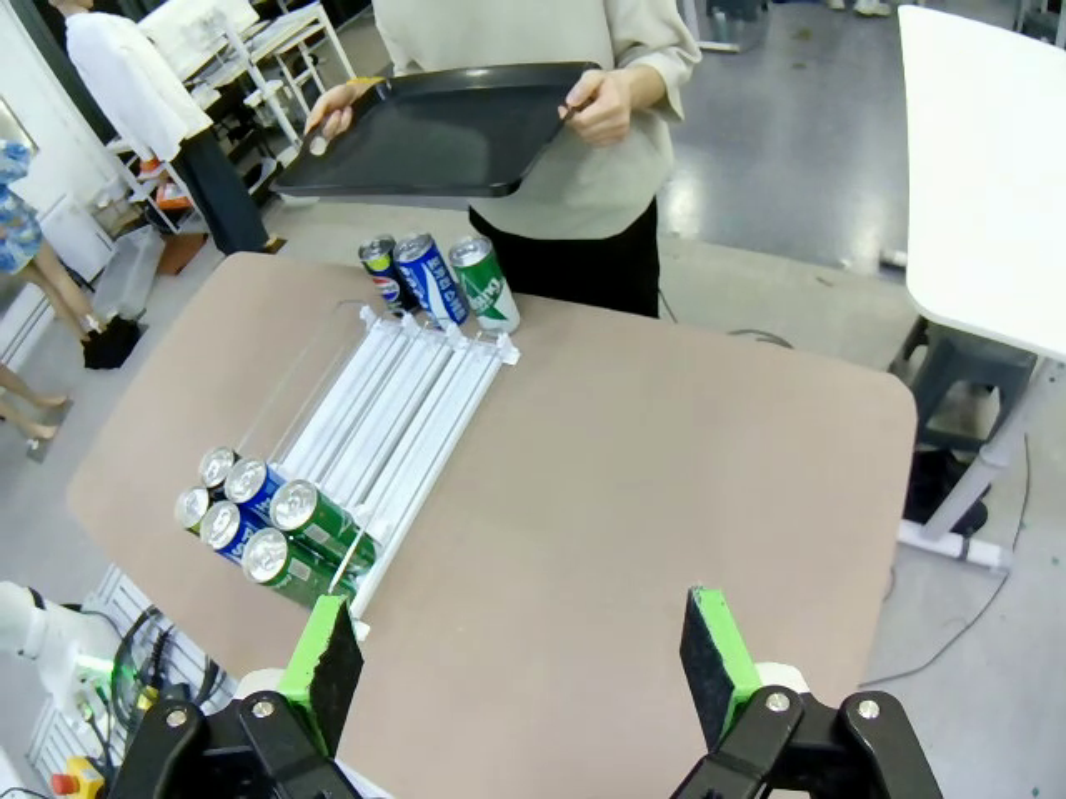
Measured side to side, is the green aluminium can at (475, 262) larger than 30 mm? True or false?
True.
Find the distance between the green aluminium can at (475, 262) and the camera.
Approximately 65.4 cm.
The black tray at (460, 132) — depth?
Approximately 60.9 cm.
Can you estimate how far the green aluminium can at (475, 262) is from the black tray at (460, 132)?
Approximately 14.7 cm.
